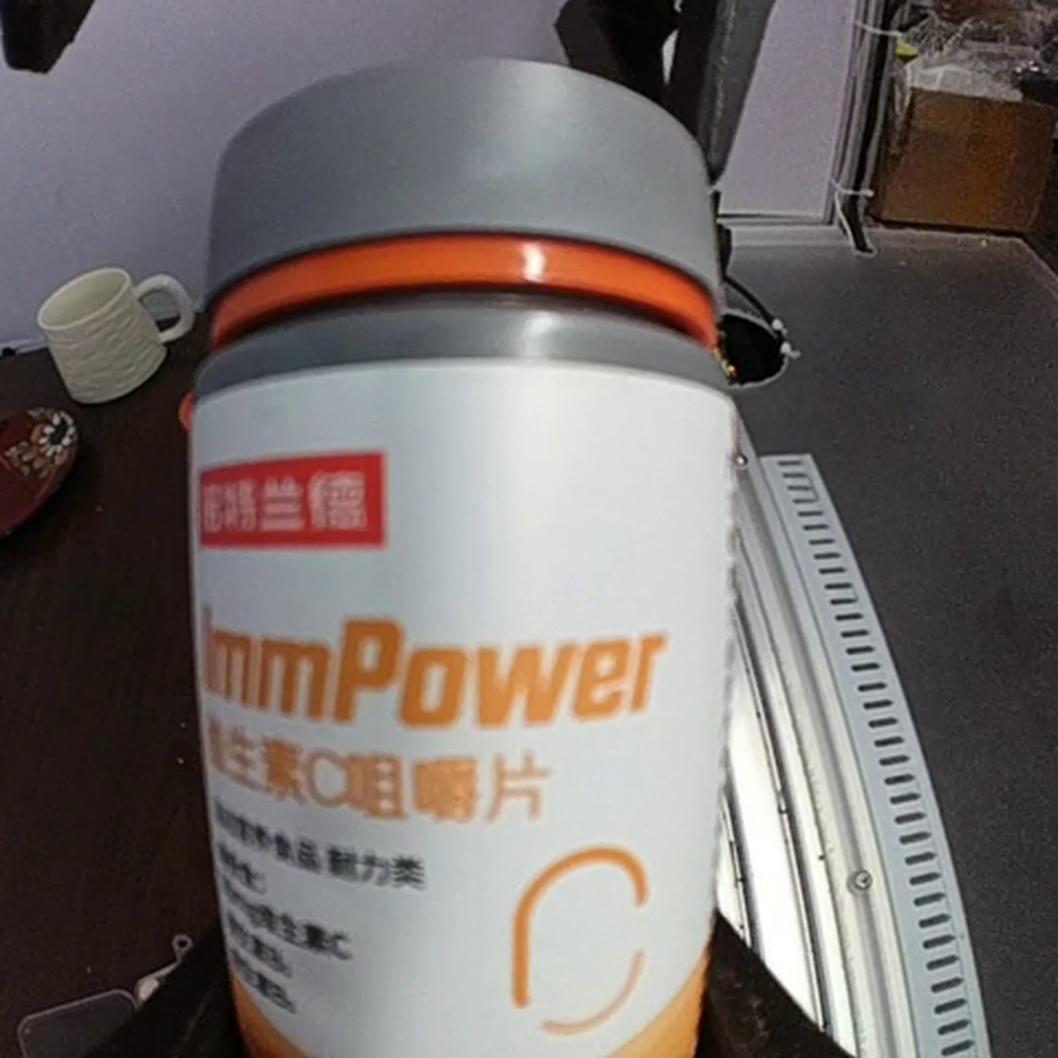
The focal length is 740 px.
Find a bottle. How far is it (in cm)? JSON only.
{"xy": [466, 424], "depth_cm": 4.7}
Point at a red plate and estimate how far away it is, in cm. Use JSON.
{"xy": [14, 463], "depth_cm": 55.7}
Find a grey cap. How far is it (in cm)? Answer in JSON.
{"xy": [466, 144], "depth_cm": 4.9}
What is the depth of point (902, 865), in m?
0.301
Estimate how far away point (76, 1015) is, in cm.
29.8
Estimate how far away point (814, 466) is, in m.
0.460
